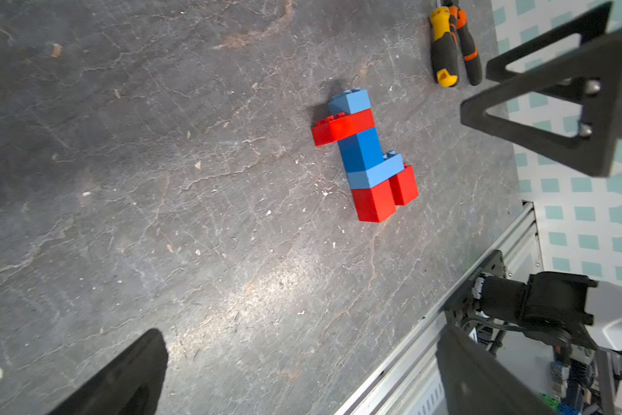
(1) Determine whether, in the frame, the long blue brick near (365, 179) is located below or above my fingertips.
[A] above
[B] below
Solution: A
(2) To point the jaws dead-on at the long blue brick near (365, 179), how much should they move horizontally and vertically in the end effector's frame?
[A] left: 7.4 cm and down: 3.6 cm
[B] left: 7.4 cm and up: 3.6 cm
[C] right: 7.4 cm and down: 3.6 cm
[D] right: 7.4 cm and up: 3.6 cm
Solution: C
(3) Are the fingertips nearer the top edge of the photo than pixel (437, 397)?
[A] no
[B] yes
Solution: B
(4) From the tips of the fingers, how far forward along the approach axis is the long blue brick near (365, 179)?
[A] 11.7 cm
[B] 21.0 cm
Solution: B
